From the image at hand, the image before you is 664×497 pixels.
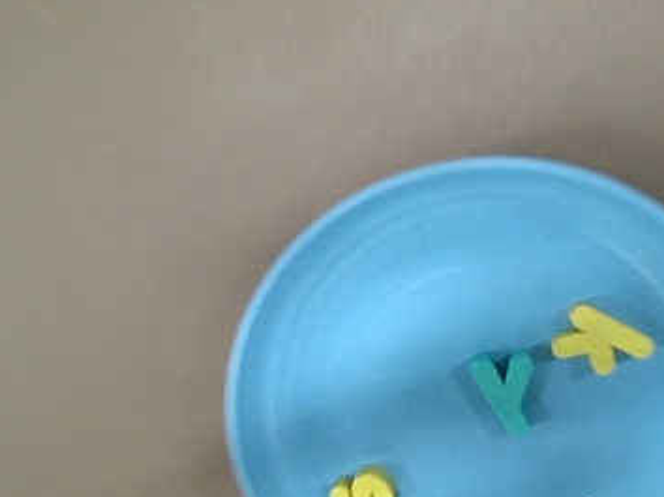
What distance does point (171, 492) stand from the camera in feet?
1.03

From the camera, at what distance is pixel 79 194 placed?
0.29 metres

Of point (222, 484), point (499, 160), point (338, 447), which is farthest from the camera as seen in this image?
point (222, 484)

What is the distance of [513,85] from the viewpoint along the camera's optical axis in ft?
0.85

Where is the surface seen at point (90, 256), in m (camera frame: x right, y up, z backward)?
(-0.092, -0.004, -0.299)

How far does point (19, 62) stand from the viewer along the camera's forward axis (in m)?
0.29

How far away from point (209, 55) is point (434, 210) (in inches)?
3.88

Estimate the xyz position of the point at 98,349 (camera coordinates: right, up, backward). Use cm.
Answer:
(-9.3, -4.2, -30.6)

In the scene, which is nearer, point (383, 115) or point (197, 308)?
point (383, 115)

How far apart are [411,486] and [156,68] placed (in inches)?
7.31

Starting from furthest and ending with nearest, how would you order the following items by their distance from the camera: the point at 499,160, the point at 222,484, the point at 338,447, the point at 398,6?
the point at 222,484
the point at 338,447
the point at 398,6
the point at 499,160

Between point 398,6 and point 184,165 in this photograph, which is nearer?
point 398,6

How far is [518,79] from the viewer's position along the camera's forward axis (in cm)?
25.8

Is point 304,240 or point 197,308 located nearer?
point 304,240

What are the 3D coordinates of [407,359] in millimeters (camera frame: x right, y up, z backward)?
(29, -42, -275)

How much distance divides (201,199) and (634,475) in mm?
199

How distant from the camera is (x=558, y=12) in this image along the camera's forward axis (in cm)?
25.1

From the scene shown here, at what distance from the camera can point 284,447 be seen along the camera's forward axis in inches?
11.13

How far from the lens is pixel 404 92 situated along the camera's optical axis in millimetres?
266

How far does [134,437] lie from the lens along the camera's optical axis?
0.31 m

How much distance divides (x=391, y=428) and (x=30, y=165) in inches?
6.67

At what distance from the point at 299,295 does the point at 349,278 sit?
0.064 feet

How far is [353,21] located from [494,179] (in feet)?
0.25
